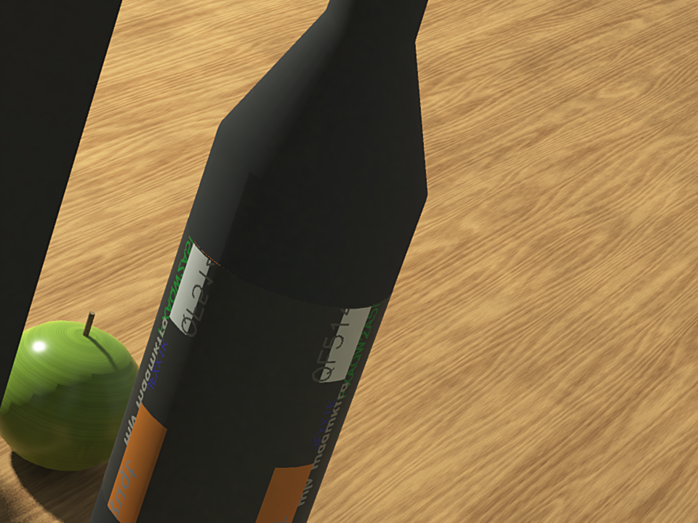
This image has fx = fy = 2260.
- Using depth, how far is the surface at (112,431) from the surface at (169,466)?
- 9.7 centimetres.
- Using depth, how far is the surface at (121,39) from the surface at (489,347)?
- 35.4 centimetres.
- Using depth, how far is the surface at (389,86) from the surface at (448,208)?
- 54.7 centimetres.
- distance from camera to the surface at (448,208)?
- 129.2 centimetres.
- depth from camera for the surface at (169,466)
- 79.1 centimetres.
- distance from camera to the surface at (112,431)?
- 88.4 centimetres.
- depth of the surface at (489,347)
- 114.2 centimetres.
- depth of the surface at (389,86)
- 74.8 centimetres.
